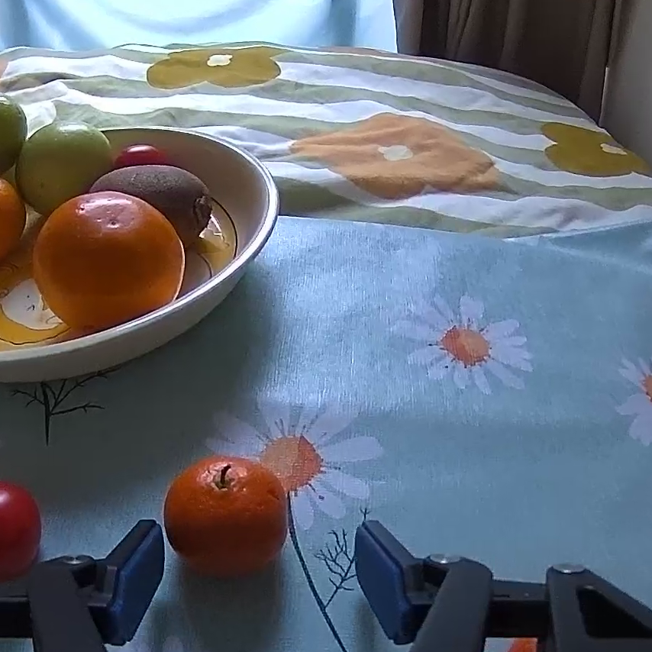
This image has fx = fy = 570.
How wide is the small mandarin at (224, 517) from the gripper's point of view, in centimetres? 3.6
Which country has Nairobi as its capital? Kenya
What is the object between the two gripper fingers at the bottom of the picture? It is a small orange citrus fruit, like a mandarin, with a bit of stem on top.
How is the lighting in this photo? It looks like soft daylight coming from the back, leaving the near side of things somewhat shadowed.
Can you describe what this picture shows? A robot gripper is reaching over a table with a daisy-patterned blue cloth, where some fruit lies loose and more sits in a bowl, with a striped floral cover behind.
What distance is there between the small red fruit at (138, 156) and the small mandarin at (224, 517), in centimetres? 22.0
